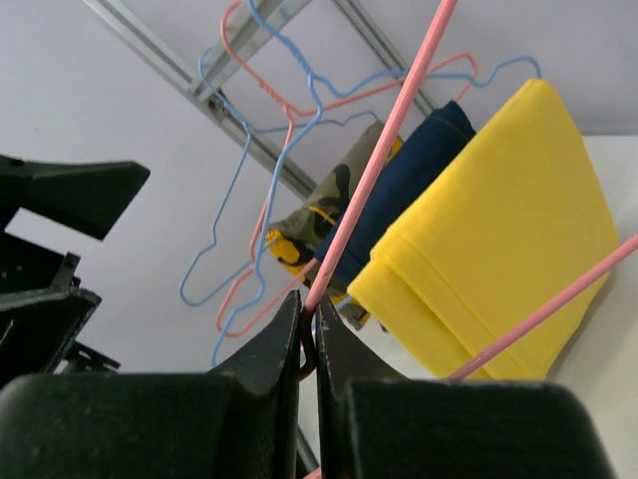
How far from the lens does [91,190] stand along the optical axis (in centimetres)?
23.3

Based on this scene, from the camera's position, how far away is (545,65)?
615mm

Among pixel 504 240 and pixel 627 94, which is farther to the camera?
pixel 627 94

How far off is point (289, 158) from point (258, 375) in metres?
0.67

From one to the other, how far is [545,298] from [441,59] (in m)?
0.57

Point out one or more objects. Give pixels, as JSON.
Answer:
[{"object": "pink hanger", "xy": [379, 161]}]

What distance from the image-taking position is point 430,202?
0.33 metres

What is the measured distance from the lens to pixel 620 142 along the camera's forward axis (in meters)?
0.60

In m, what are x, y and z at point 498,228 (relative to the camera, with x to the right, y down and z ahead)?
(0.162, -0.013, 0.351)

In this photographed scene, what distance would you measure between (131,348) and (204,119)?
48.4cm

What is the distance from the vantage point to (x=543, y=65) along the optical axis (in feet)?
2.03

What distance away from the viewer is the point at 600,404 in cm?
41.3

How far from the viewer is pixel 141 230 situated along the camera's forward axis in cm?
73.7

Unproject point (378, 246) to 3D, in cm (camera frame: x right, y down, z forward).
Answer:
(5.0, 0.3, 33.2)

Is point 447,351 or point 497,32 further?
point 497,32

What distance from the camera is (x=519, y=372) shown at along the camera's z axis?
15.45 inches

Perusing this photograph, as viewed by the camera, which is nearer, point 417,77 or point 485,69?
point 417,77

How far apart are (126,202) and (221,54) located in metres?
0.21
